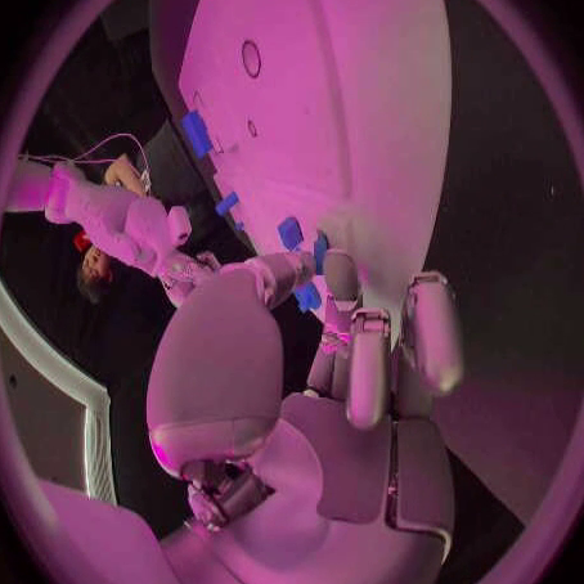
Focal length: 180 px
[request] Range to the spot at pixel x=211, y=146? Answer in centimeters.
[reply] 22.1 cm
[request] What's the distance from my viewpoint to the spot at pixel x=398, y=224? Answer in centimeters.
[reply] 8.9 cm
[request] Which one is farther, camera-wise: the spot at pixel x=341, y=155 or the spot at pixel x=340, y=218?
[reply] The spot at pixel x=340, y=218
